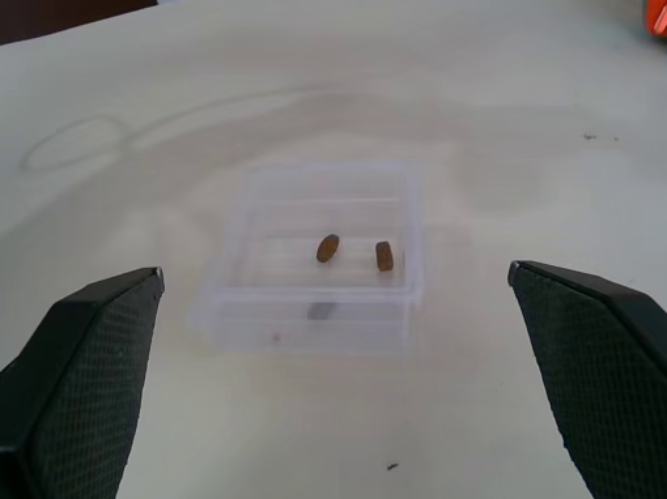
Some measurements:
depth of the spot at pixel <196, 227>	0.31 m.
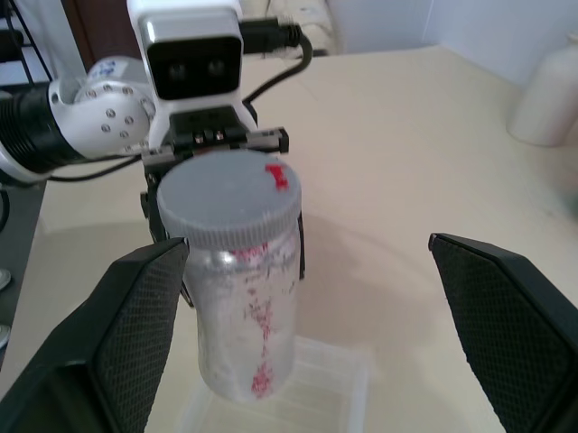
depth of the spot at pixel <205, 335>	0.13 m.
